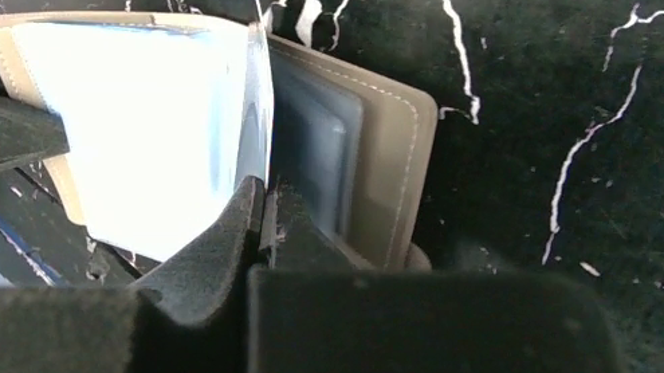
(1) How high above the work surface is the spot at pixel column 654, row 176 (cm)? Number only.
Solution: 0.0
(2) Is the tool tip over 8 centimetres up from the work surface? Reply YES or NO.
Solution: NO
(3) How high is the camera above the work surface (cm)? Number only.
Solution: 12.5
